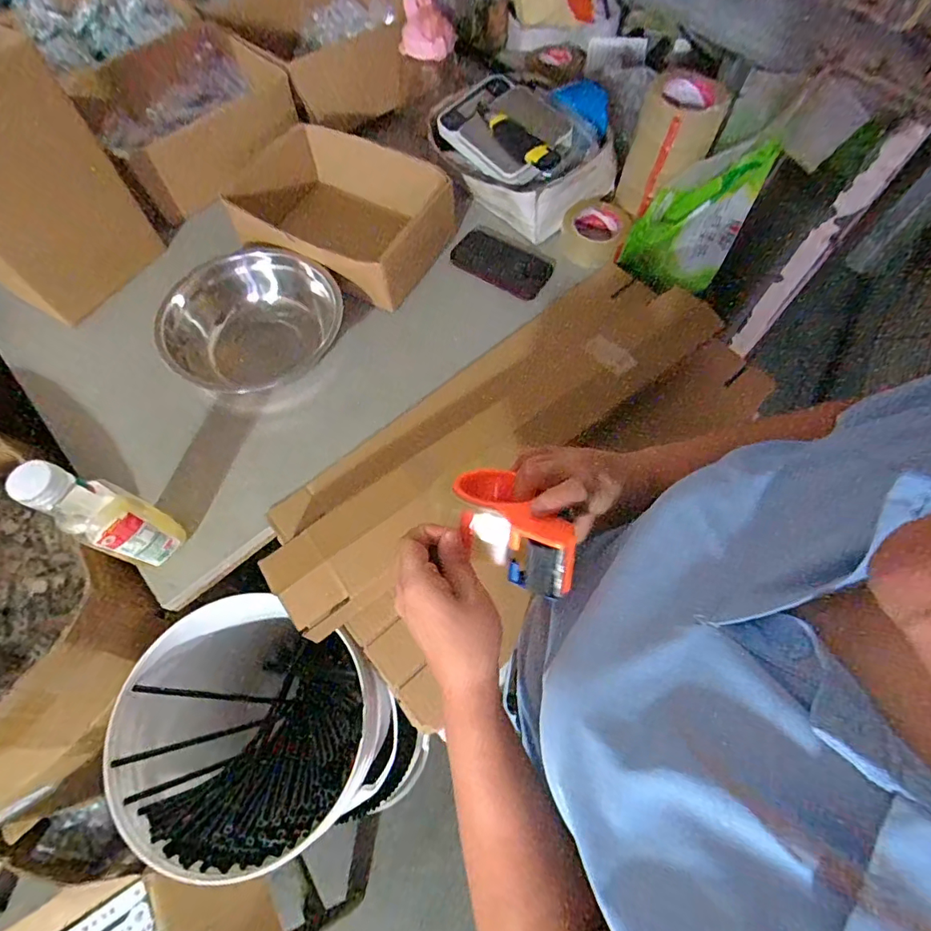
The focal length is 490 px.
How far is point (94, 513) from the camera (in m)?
0.491
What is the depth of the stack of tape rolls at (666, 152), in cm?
74.9
